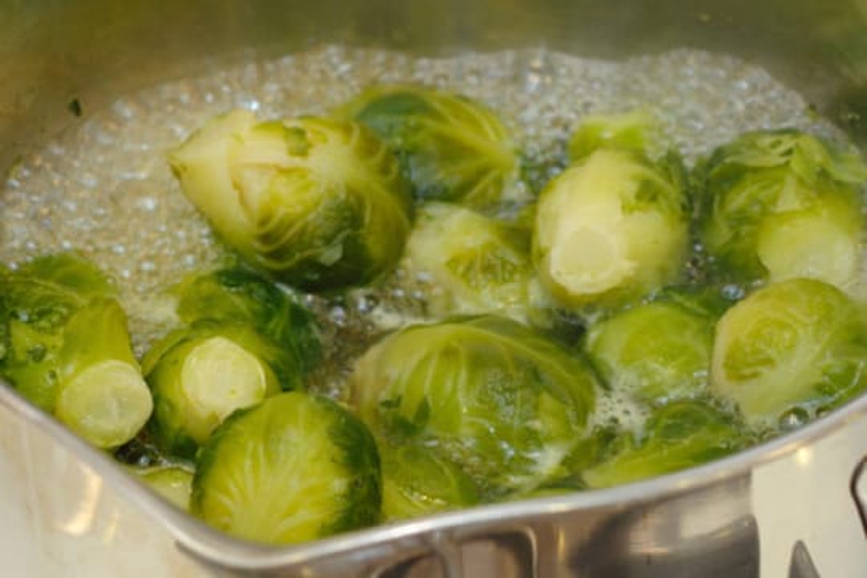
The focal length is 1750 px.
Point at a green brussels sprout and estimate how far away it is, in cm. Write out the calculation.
Location: (479, 397)
Opposite edges: (354, 371), (585, 423)
Size in the image = sqrt((585 - 354)^2 + (423 - 371)^2) = 237 px
Actual size ≈ 4.2 cm
Distance from the camera = focal length * actual size / size in the image = 1750 * 4.2 / 237 = 31.0 cm
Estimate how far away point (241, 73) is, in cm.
40.0
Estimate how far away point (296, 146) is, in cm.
33.7
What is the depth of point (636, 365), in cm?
32.7
